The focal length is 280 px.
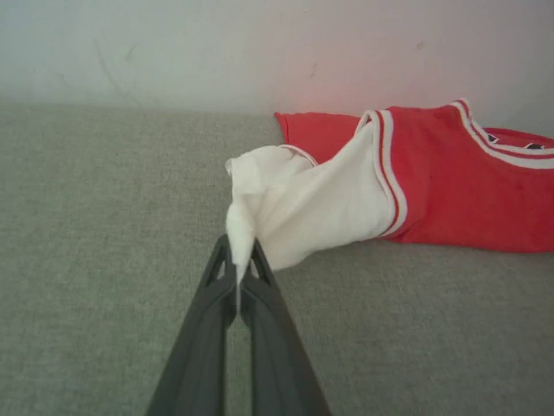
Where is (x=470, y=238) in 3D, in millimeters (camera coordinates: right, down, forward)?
(131, 21, 205)

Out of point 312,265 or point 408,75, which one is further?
point 408,75

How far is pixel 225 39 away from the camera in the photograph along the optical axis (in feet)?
1.05

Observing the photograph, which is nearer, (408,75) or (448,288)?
(448,288)

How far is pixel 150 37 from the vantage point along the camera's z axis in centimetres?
30.7

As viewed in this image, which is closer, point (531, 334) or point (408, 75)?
point (531, 334)

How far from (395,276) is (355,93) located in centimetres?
29.6

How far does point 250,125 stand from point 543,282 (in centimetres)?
26.2

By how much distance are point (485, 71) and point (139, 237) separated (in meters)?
0.48

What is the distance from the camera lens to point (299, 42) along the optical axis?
336mm

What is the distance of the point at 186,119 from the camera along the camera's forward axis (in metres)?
0.27

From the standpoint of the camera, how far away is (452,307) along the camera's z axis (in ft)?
0.59

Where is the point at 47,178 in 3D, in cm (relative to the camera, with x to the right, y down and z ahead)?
(-16.7, -2.1, 18.8)

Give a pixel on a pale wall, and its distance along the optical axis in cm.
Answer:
[109,52], 31.3 cm

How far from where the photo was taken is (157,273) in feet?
0.51

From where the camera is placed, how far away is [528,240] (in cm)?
21.2

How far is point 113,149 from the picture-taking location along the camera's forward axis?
222 millimetres

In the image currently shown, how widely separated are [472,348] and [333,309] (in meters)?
0.08
